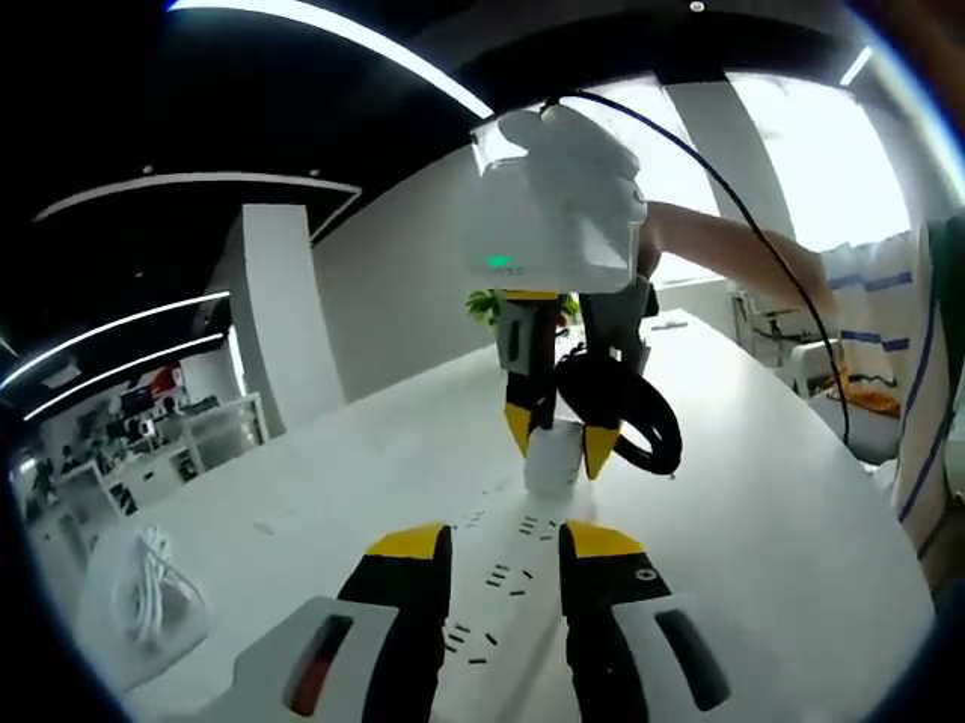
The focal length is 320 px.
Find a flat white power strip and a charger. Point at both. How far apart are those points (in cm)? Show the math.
Flat white power strip: at (505, 580), depth ≈ 16.8 cm
Charger: at (551, 455), depth ≈ 21.5 cm
Gap in the image plane ≈ 7.8 cm
Depth gap = 21.5 − 16.8 = 4.7 cm
Total distance = √(gap in the image plane² + depth gap²) = √(7.8² + 4.7²) = 9.1 cm
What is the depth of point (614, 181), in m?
0.090
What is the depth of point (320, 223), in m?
2.811
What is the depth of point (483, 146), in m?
2.206
